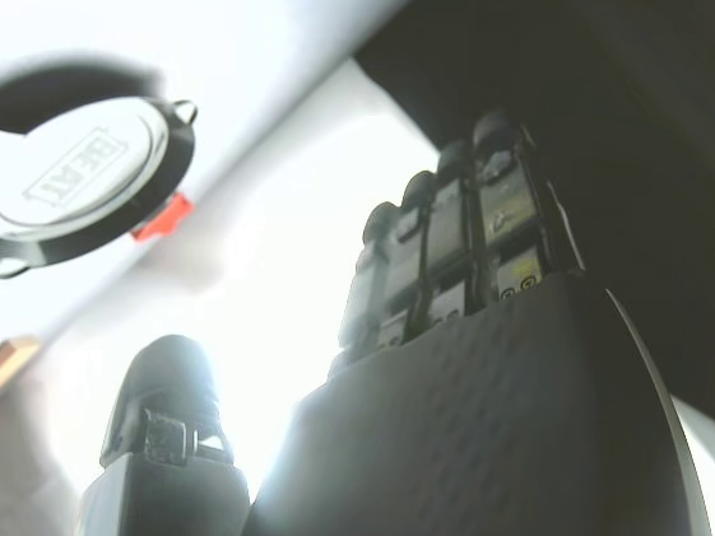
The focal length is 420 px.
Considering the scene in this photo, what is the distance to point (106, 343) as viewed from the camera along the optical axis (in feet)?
1.655

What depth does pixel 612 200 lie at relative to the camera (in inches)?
21.87

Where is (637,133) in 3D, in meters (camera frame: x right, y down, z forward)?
(0.358, -0.173, 0.525)

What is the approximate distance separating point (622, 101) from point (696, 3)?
7.14 inches

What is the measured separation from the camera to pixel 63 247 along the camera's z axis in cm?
33.3

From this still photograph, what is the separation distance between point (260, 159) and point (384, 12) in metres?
0.219

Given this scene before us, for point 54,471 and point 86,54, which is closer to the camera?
point 86,54

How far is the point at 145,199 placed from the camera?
37.0 cm

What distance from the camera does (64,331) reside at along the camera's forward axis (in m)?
0.493

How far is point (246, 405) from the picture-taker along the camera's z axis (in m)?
0.520

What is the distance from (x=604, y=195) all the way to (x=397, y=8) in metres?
0.360

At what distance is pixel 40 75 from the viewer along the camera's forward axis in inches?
8.55

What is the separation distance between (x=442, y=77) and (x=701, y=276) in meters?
0.430

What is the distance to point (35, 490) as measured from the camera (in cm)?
51.8

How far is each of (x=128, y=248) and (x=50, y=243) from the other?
0.126 metres

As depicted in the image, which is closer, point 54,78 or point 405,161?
point 54,78

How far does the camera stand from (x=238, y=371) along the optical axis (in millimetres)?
516

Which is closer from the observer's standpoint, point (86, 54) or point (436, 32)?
point (86, 54)

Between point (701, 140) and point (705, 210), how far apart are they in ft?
0.292

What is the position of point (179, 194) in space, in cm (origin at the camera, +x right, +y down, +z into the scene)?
(-17.1, -7.1, 41.5)

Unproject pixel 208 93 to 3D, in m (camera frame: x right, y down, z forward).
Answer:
(-0.118, -0.139, 0.343)
